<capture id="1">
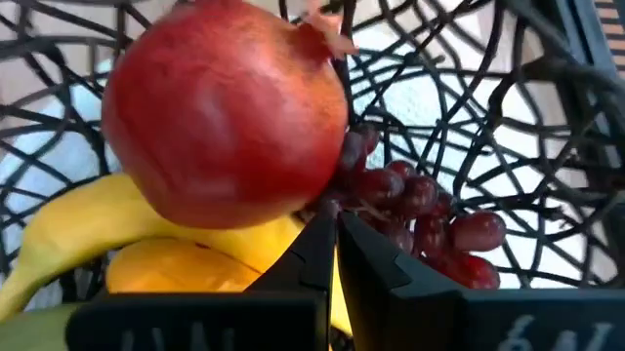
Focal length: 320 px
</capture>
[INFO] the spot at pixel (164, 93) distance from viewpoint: 3.6 inches.
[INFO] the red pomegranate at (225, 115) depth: 3.7 inches.
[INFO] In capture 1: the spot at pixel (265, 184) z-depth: 4.2 inches.
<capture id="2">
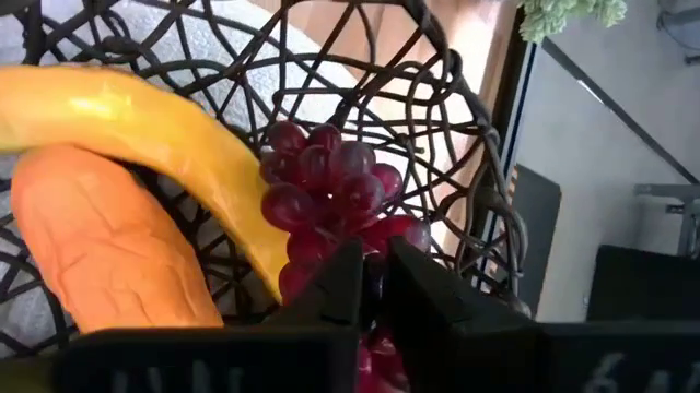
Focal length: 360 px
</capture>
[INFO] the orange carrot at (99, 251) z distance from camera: 4.8 inches.
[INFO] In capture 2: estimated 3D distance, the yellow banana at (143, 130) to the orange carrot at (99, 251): 1.9 inches.
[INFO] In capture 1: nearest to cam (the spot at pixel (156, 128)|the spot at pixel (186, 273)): The spot at pixel (156, 128).
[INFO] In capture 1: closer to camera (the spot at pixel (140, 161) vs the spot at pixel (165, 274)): The spot at pixel (140, 161).
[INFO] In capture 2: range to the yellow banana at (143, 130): 5.4 inches.
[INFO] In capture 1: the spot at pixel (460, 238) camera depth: 6.0 inches.
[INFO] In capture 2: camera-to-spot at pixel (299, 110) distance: 8.4 inches.
